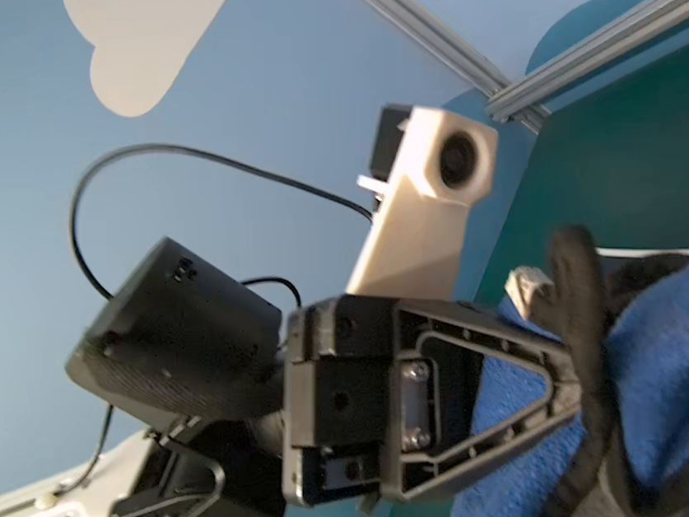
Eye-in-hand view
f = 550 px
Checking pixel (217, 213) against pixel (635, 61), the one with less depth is pixel (635, 61).
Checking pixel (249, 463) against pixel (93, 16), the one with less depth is pixel (249, 463).
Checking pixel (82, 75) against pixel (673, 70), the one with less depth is pixel (673, 70).
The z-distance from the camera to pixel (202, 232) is 83.0 cm.
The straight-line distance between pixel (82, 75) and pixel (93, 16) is 7.1 cm.
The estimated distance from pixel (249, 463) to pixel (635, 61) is 70.3 cm.
